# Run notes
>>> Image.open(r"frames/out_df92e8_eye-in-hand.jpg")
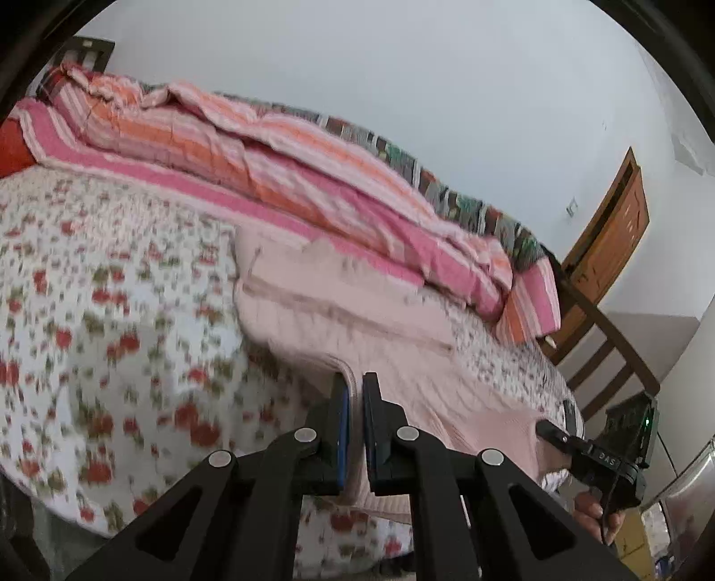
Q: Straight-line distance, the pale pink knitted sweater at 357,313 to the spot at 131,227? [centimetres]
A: About 34.8 cm.
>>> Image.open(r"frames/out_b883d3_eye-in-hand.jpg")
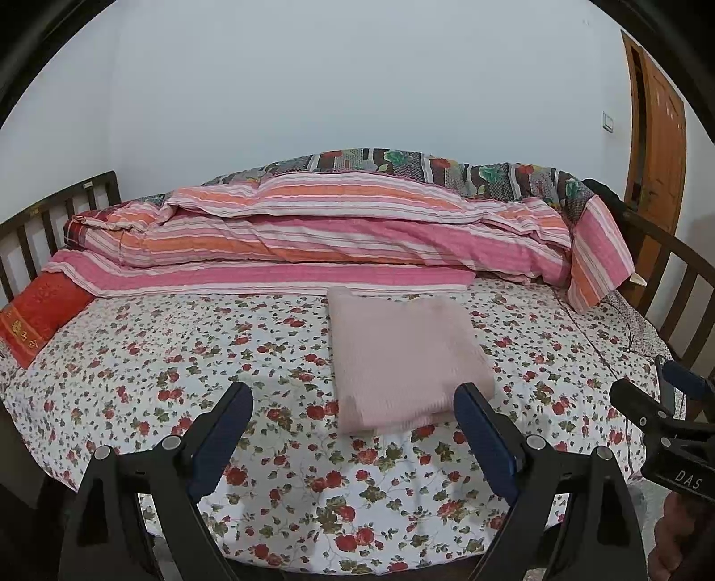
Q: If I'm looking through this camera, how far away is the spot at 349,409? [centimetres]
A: About 29.1 cm.
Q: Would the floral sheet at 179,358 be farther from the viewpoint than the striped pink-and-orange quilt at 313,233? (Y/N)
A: N.
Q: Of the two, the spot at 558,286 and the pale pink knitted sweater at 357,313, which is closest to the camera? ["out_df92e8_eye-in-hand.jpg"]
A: The pale pink knitted sweater at 357,313.
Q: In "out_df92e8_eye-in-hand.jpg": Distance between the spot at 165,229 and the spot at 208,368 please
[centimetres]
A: About 24.8 cm.
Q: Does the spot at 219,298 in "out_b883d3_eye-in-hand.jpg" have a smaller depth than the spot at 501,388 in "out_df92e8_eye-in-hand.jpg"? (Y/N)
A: N.
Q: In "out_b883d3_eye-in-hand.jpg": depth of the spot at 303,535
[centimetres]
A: About 20.7 cm.
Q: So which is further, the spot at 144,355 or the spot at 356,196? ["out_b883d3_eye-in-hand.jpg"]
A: The spot at 356,196.
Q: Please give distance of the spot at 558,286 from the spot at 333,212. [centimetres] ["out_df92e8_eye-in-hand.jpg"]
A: About 83.5 cm.
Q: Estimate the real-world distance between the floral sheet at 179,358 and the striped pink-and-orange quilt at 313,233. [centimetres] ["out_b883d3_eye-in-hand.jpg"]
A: About 37.8 cm.
